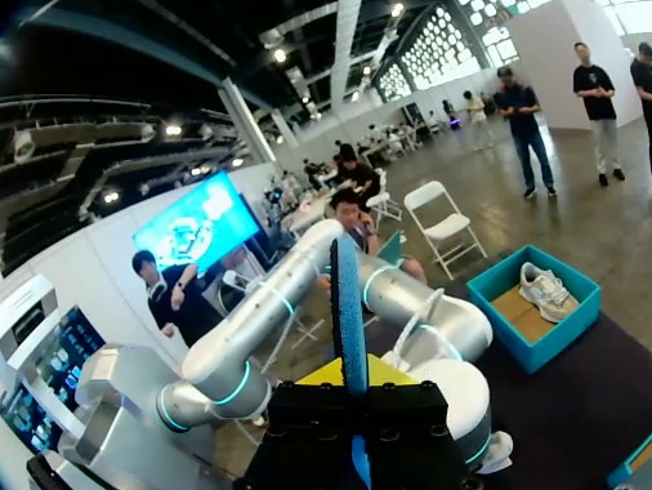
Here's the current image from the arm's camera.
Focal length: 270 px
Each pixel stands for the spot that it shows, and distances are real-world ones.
- the point at <311, 310> distance from the point at <557, 98>: 6.45 meters
- the point at <201, 411> distance from the point at <523, 355>: 0.81 meters
- the point at <382, 40> distance from the point at <334, 106>: 2.44 meters
- the point at <201, 411> range from camera: 0.47 meters
- the point at <459, 222> distance to camera: 2.22 meters
- the point at <382, 40> camera depth: 5.89 meters
